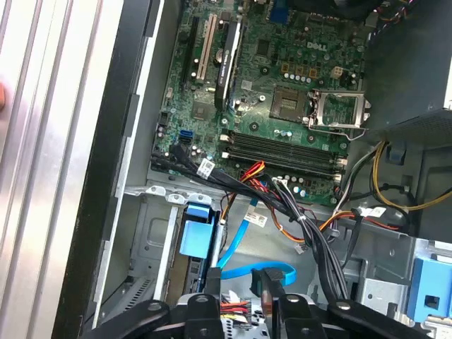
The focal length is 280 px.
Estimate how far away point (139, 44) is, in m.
0.20
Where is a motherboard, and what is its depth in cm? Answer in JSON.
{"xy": [265, 77], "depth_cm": 36.4}
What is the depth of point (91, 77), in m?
0.38
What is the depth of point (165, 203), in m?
0.37
